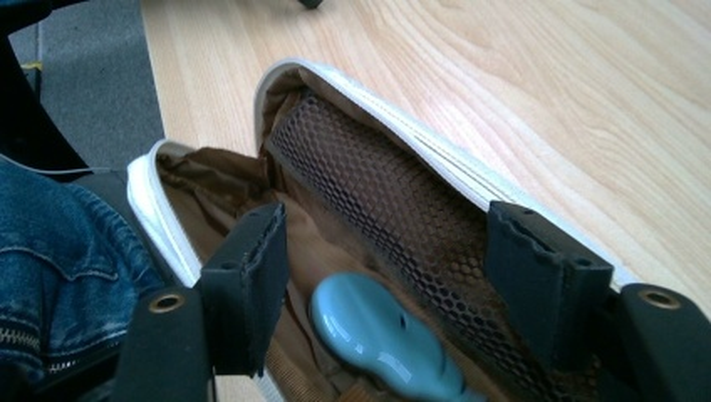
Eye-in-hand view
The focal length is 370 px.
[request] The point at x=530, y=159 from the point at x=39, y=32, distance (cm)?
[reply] 173.4 cm.
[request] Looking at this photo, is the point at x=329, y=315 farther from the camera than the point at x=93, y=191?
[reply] No.
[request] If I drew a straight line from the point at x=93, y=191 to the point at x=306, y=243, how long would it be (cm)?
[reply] 21.7 cm.
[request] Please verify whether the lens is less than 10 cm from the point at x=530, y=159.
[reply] No.
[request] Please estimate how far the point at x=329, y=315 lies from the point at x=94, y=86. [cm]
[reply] 136.7 cm.
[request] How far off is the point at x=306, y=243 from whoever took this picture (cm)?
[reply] 20.8 cm.
